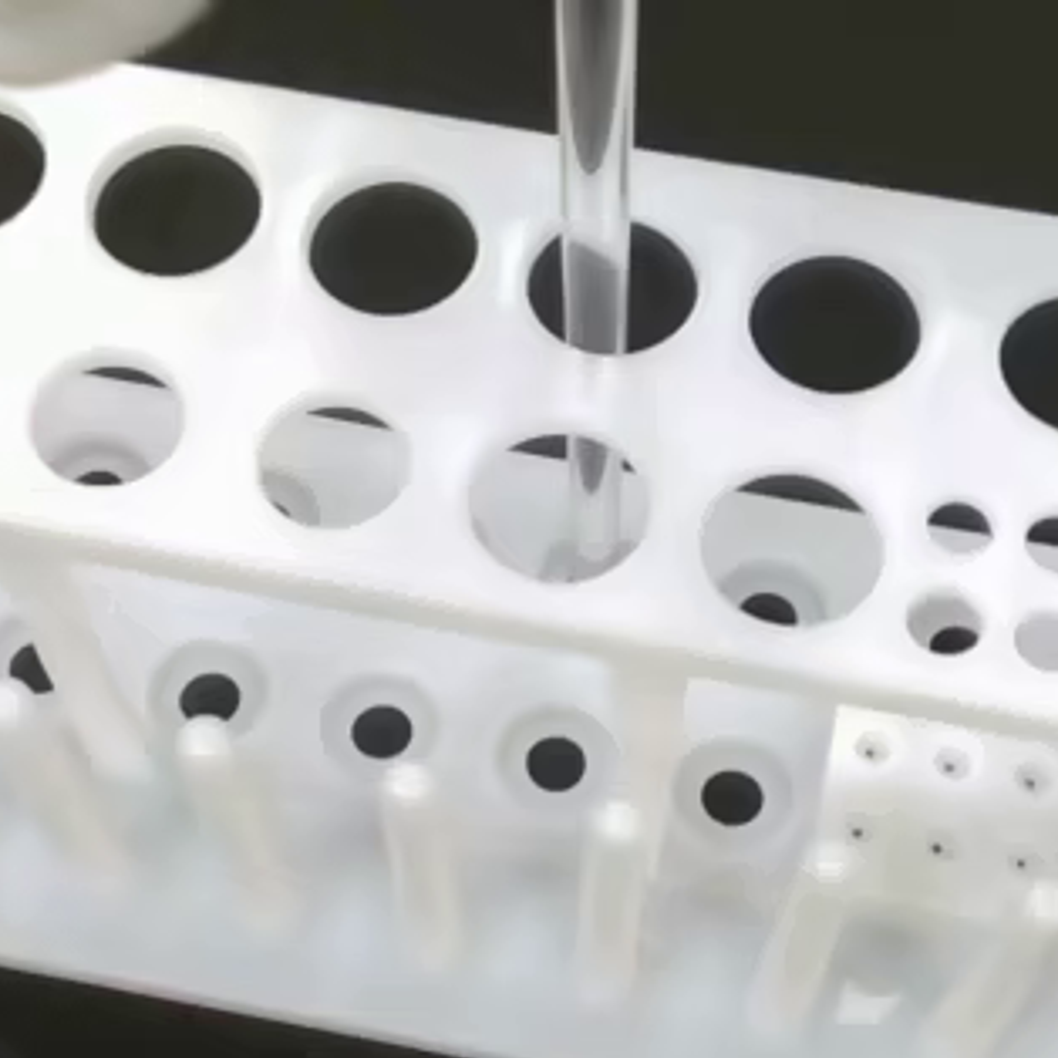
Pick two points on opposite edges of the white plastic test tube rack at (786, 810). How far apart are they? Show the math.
Actual size ~ 13.1 cm
Edges: (291, 1018), (438, 124)
Size in the image = sqrt((438 - 291)**2 + (1018 - 124)**2) = 906 px
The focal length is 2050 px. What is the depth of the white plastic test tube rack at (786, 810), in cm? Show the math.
Depth = focal length * actual size / size in the image = 2050 * 13.1 / 906 = 29.6 cm
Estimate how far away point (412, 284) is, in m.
0.36
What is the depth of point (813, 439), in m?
0.25
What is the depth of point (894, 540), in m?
0.25
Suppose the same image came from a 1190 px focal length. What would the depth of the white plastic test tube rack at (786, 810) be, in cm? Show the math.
Depth = focal length * actual size / size in the image = 1190 * 13.1 / 906 = 17.2 cm
